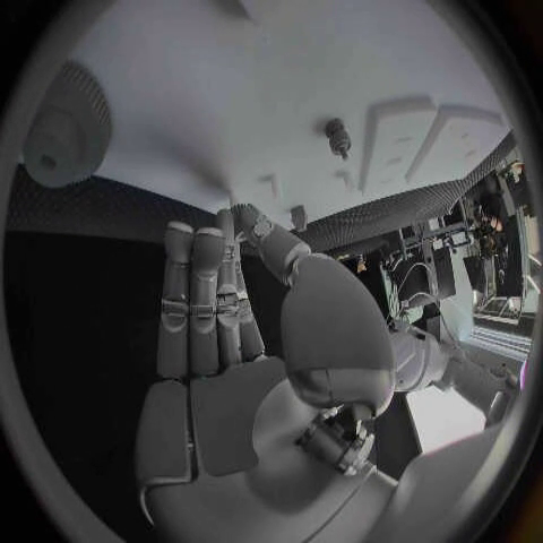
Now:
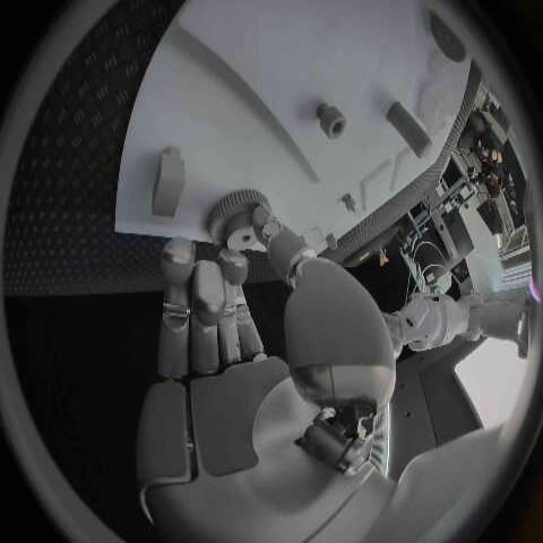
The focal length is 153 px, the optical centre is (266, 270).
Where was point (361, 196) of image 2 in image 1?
[362, 151]
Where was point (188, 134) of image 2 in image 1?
out of view
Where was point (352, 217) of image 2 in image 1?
[339, 192]
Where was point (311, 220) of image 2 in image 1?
[253, 153]
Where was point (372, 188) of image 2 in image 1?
[386, 141]
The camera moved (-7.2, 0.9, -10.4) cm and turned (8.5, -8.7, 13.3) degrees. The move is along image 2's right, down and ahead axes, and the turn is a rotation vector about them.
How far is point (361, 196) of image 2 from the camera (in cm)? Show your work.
Same point in image 1: (362, 151)
Lens distortion: too large to triangulate
Estimated depth ≈ 20.6 cm
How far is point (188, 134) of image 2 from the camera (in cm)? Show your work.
Same point in image 1: out of view, so can't triangulate
Estimated depth ≈ 6.5 cm
